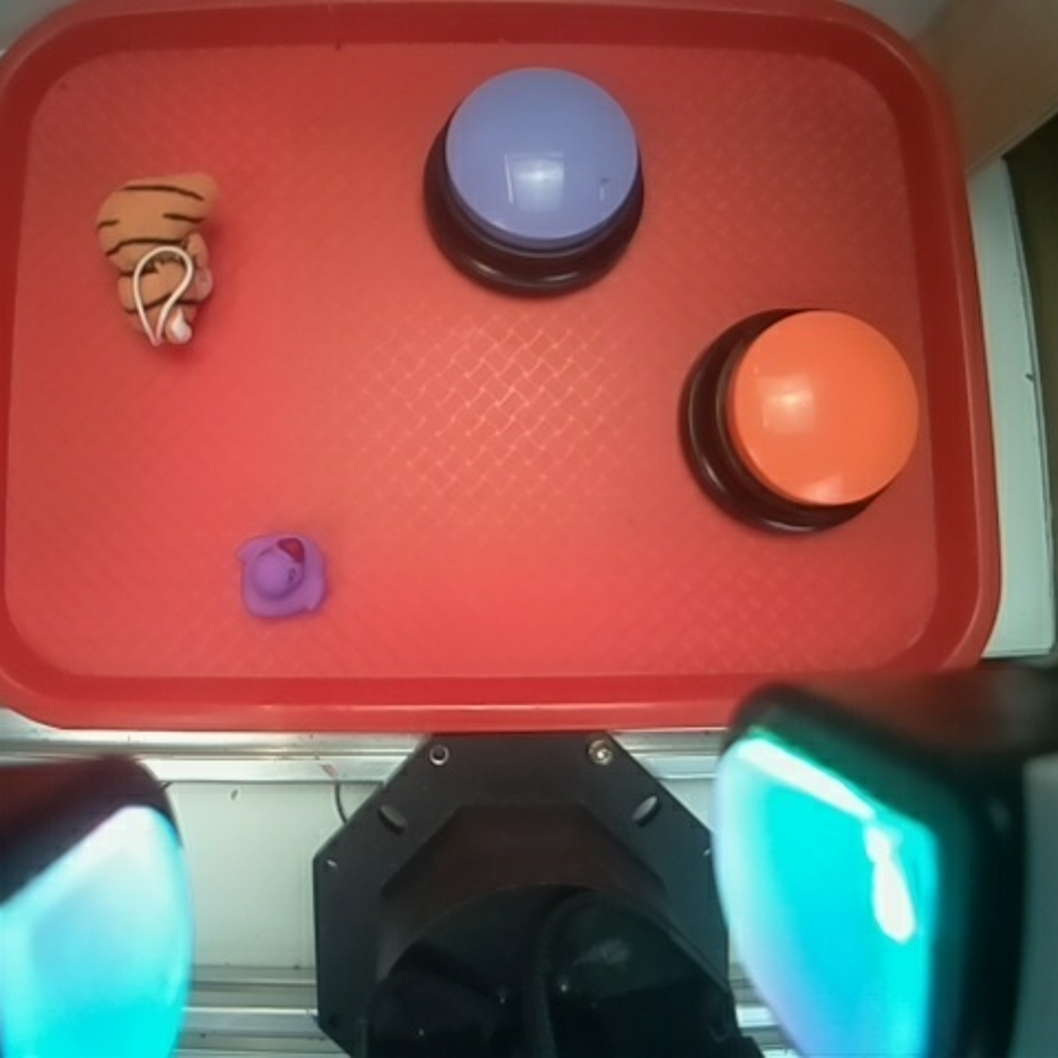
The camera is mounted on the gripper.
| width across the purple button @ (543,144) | 70 mm. |
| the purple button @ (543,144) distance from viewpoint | 258 mm. |
